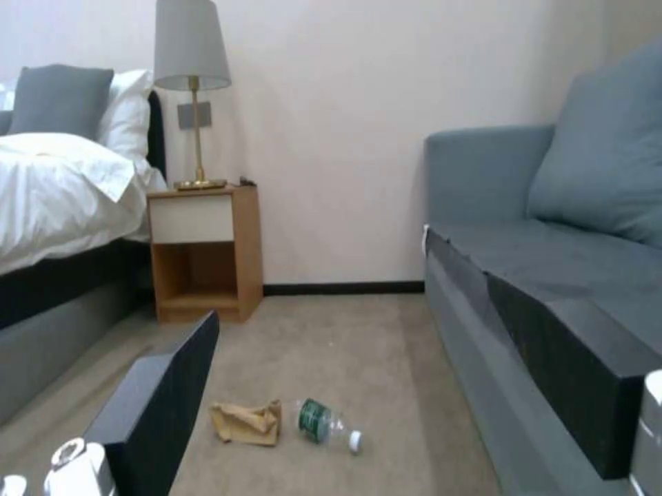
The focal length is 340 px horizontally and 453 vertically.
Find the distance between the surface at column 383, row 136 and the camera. 1577 mm
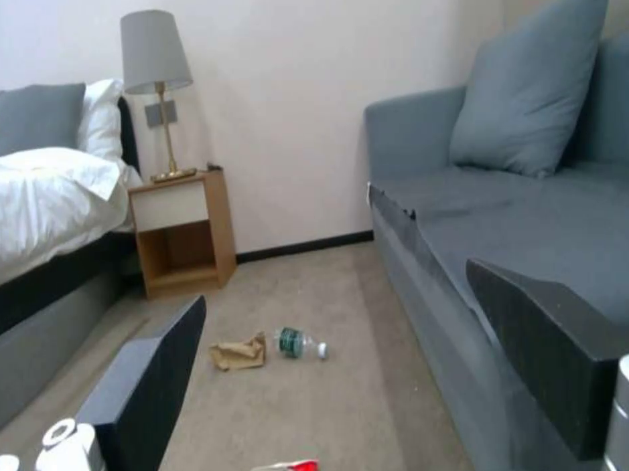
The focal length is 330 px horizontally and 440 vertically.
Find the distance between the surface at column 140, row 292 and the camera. 1774 mm
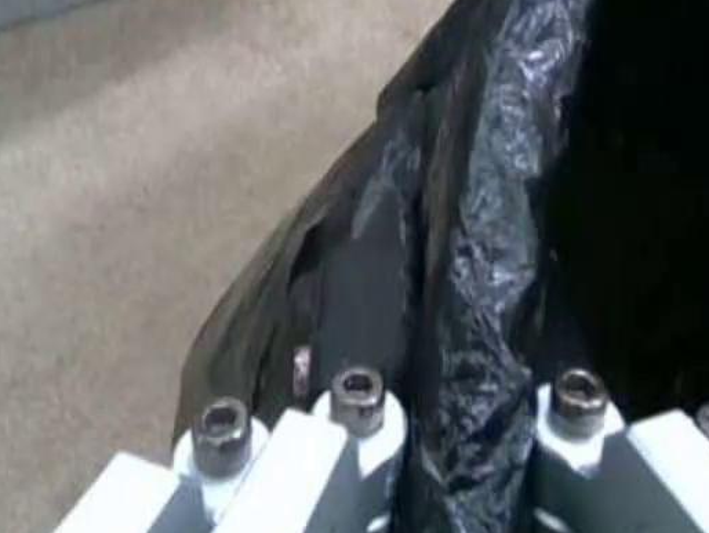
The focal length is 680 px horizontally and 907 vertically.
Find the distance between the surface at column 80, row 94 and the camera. 505 mm
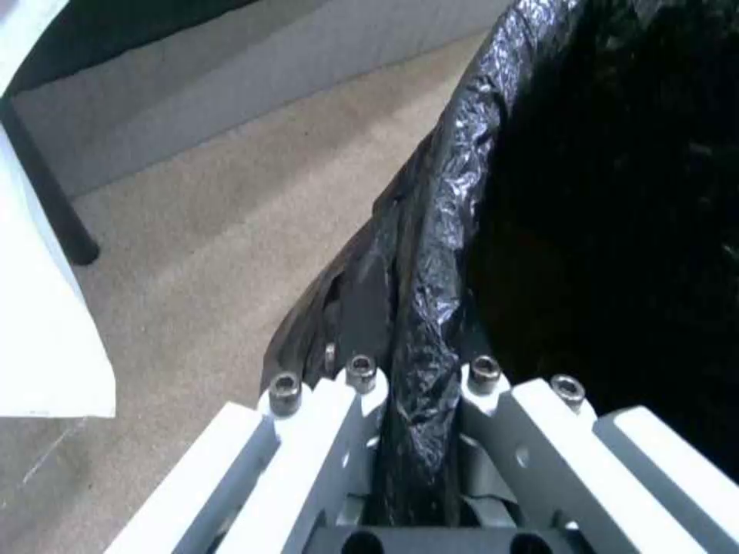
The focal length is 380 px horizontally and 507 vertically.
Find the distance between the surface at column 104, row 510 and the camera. 355 mm
